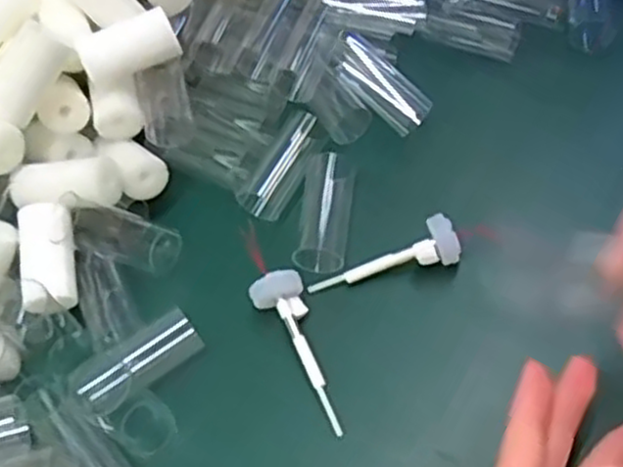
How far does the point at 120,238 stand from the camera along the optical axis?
0.33 m

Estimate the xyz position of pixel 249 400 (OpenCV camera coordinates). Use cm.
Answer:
(-2.4, 6.5, 29.6)

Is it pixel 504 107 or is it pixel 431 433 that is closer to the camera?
pixel 431 433

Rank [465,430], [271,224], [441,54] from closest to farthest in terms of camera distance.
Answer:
[465,430], [271,224], [441,54]

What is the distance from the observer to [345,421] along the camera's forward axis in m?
0.28

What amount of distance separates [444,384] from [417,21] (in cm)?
18.7

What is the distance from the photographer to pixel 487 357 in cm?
29.0

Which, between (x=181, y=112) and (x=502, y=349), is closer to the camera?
(x=502, y=349)

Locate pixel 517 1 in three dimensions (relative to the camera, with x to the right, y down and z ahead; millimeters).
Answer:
(102, -116, 370)

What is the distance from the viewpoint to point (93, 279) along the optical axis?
317mm

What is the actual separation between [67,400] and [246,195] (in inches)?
4.37

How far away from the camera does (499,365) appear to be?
0.941ft

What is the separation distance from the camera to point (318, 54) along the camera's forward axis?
0.36 metres

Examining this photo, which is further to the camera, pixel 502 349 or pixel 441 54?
pixel 441 54

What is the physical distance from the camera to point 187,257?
32.7 centimetres

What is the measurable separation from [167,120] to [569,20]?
19.9 centimetres

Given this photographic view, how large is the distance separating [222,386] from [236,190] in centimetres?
8.8

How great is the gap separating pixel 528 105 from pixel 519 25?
1.75 inches

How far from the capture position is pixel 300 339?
29.8 cm

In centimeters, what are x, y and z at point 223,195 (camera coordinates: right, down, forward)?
(-3.8, -1.7, 34.0)

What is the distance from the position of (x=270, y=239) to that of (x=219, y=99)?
0.249 ft

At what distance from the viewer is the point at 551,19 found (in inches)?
14.44

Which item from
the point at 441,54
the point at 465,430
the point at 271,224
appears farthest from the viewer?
the point at 441,54
